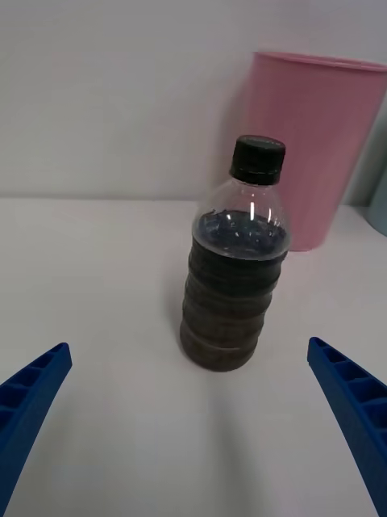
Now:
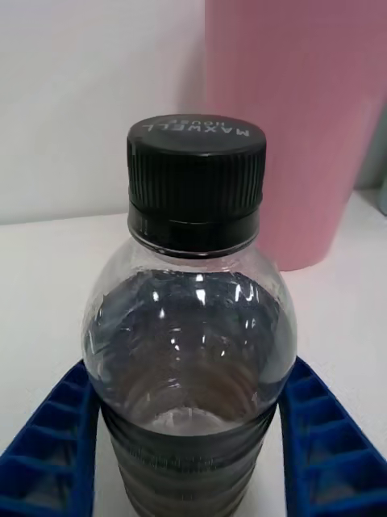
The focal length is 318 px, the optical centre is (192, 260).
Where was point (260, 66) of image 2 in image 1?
[286, 108]
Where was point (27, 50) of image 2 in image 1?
[126, 78]
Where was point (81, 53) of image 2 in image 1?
[161, 83]
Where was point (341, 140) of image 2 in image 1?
[334, 160]
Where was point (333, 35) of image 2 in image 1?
[332, 96]
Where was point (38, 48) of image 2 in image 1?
[134, 77]
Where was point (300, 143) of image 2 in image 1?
[307, 159]
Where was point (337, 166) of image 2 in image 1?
[331, 177]
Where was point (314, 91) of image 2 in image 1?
[319, 127]
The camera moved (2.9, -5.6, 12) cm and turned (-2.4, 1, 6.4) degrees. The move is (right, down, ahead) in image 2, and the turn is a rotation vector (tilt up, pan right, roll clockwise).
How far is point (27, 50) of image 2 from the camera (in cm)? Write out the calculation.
In image 1: (126, 78)
Lens distortion: small
Without the rotation = (126, 78) rotated by (2.4, -1, -6.4) degrees = (97, 68)
Shift in x = 97 - 27 = 70 px
Pixels from centre = 97 - 192 = -95 px
Depth = (focal length * move right - pixels from centre * move ahead) / shift = (318 * 2.9 - (-95) * 12) / 70 = (922.2 - (-1140)) / 70 = 2062.2 / 70 = 29.5 cm
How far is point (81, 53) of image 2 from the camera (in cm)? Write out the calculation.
In image 1: (161, 83)
Lens distortion: small
Without the rotation = (161, 83) rotated by (2.4, -1, -6.4) degrees = (134, 70)
Shift in x = 134 - 81 = 53 px
Pixels from centre = 134 - 192 = -58 px
Depth = (focal length * move right - pixels from centre * move ahead) / shift = (318 * 2.9 - (-58) * 12) / 53 = (922.2 - (-696)) / 53 = 1618.2 / 53 = 30.5 cm
